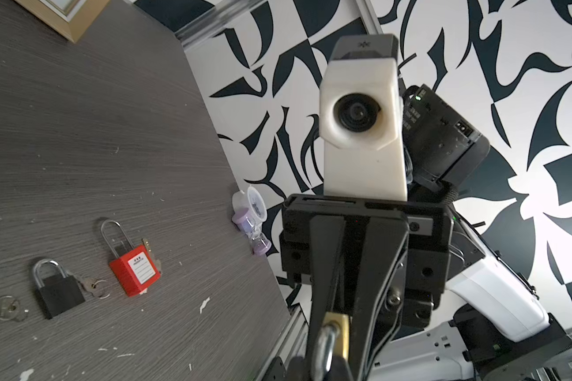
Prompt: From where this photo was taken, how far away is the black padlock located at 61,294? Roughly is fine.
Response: approx. 275 mm

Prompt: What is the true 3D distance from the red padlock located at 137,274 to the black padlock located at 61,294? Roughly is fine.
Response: approx. 79 mm

